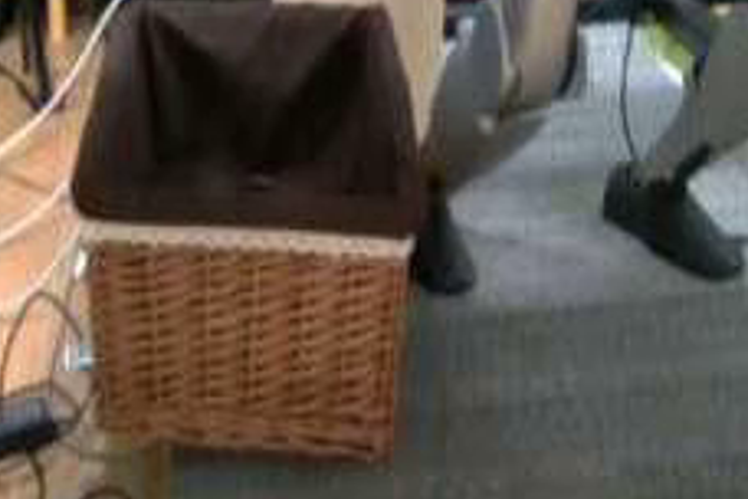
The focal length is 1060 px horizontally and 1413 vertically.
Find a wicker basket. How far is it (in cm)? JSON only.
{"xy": [244, 336], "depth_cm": 99.1}
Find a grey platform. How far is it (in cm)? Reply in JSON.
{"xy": [621, 425], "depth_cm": 106.4}
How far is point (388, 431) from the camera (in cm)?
103.9
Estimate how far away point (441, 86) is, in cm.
117.3
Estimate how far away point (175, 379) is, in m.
1.007
